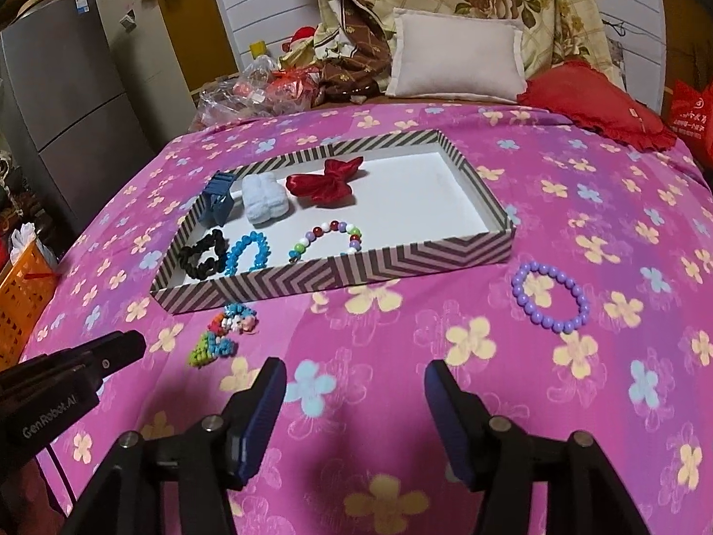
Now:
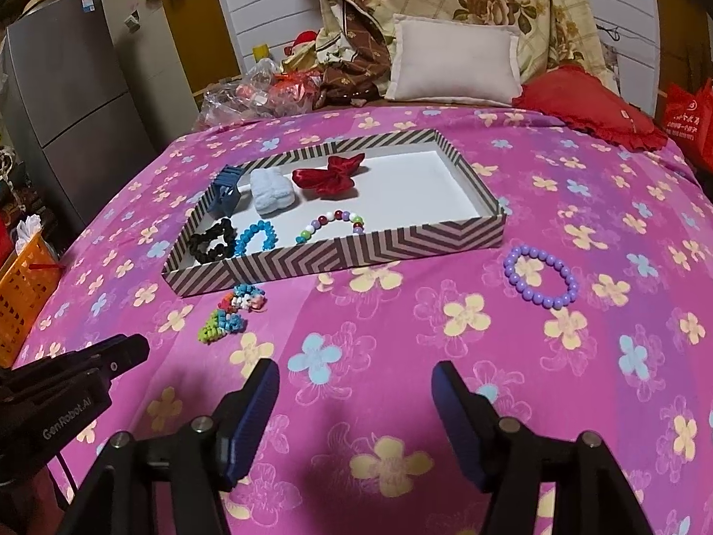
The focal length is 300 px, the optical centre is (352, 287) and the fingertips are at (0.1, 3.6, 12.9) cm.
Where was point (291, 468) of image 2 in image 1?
[284, 503]
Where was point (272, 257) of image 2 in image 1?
[262, 277]
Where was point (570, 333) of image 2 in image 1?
[579, 360]
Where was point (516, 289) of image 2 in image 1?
[524, 311]
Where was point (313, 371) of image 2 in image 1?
[306, 403]
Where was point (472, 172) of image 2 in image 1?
[477, 178]
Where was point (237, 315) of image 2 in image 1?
[227, 339]
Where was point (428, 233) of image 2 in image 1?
[430, 250]
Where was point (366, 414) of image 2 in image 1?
[361, 449]
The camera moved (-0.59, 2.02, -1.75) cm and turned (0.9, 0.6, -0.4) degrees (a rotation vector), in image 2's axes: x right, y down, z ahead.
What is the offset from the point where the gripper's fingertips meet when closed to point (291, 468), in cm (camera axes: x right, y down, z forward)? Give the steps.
In image 1: (284, 503)
Lens distortion: too large to triangulate
Depth ≈ 15.8 cm
Right of the camera ≈ -3.7 cm
Down from the camera ≈ 11.1 cm
Offset = (right, down, depth) - fingertips = (-3.7, 11.1, 15.8) - (0.1, 3.6, 12.9) = (-3.8, 7.5, 2.9) cm
Is that point where the fingertips would close? no
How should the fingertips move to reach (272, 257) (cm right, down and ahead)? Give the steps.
In image 1: (262, 277)
Lens distortion: small
Without the rotation = (262, 277) rotated by (-0.9, -0.6, 0.4) degrees = (259, 281)
Shift in y = 281 - 257 = 24 px
Pixels from centre = 281 - 287 = -6 px
Depth = (focal length · move down - pixels from centre · move ahead) / shift = (300 · 2.02 - (-6) · (-1.75)) / 24 = (606 - 10.5) / 24 = 595.5 / 24 = 24.8 cm
Right of the camera ≈ -6.8 cm
Down from the camera ≈ -2.5 cm
Offset = (right, down, depth) - fingertips = (-6.8, -2.5, 24.8) - (0.1, 3.6, 12.9) = (-6.9, -6.1, 11.9) cm
Is that point where the fingertips would close? no
